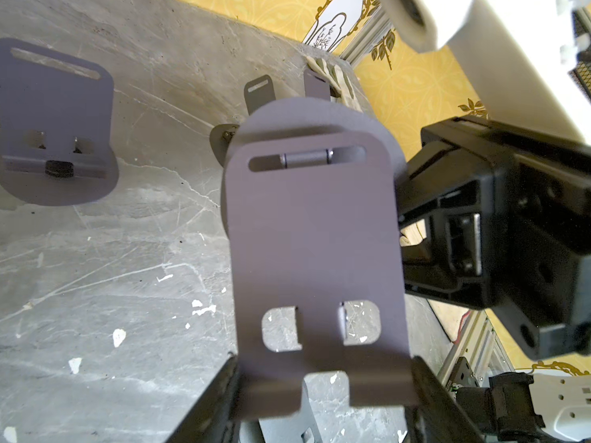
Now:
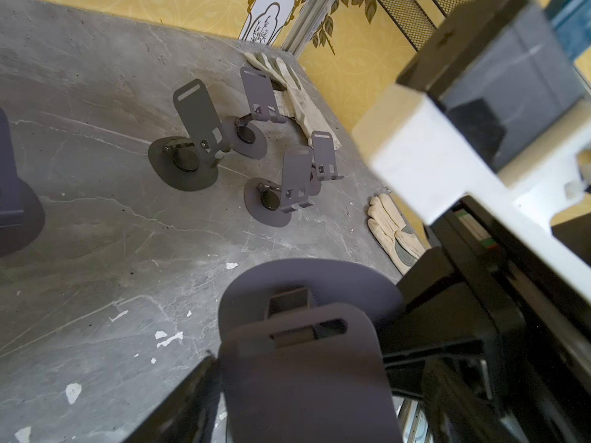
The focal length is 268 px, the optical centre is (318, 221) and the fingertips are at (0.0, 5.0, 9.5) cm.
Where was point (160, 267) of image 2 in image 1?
[205, 241]
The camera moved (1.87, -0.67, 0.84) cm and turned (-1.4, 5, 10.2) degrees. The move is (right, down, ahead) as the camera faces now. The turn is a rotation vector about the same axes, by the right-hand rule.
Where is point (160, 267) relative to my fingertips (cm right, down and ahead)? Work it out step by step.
In image 1: (205, 241)
Lens distortion: small
Without the rotation = (205, 241) rotated by (1.4, -5, -10.2) degrees = (182, 258)
Disparity in x = 182 − 160 = 22 px
Pixels from centre = 182 − 318 = -136 px
Depth = (focal length × move right − pixels from centre × move ahead) ÷ disparity = (268 × 1.87 − (-136) × 0.84) ÷ 22 = (501.16 − (-114.24)) ÷ 22 = 615.4 ÷ 22 = 28.0 cm
Right of the camera ≈ -16.5 cm
Down from the camera ≈ 4.6 cm
From the fingertips = (right, down, depth) − fingertips = (-16.5, 4.6, 28.0) − (0.0, 5.0, 9.5) = (-16.5, -0.4, 18.5) cm
Between the fingers? no
